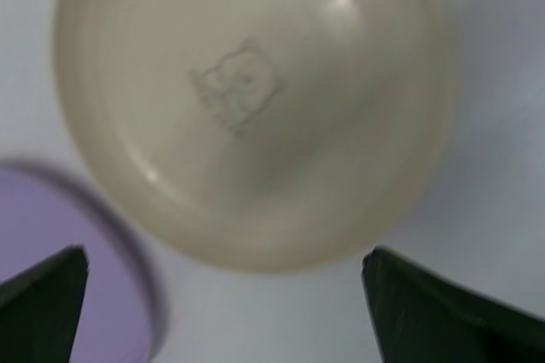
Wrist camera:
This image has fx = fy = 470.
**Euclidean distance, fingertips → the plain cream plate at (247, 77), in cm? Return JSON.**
{"estimate_cm": 11.5}

